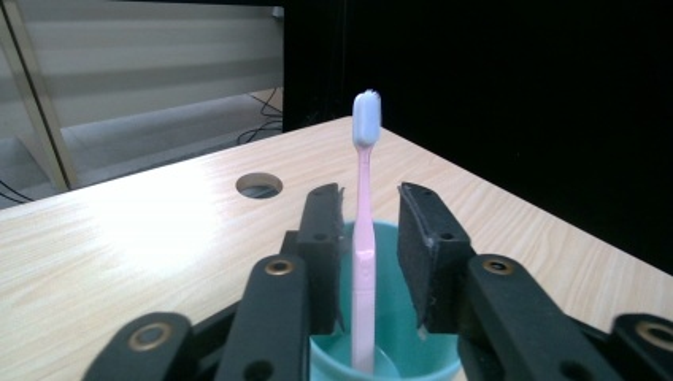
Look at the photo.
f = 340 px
<question>Can you see whether pixel (221, 281) or the mug at (397, 351) is farther from the camera? Tell me briefly.</question>
<answer>My answer is pixel (221, 281).</answer>
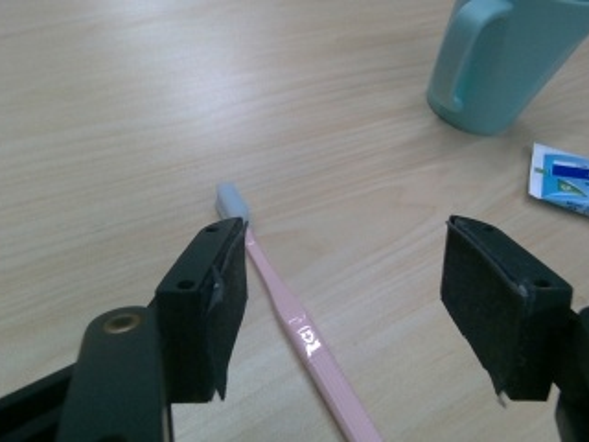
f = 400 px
<question>Can you see whether pixel (161, 258) or pixel (381, 199) is farther from the camera? Tell me briefly.</question>
<answer>My answer is pixel (381, 199).</answer>
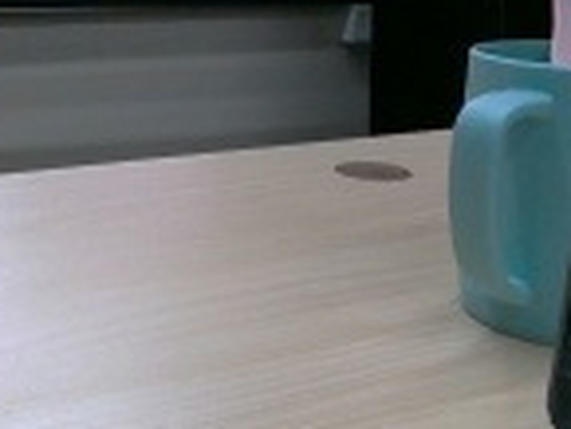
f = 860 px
<question>Can you see whether pixel (163, 49) or pixel (549, 293) is farther from the camera? Tell me briefly.</question>
<answer>My answer is pixel (163, 49).</answer>
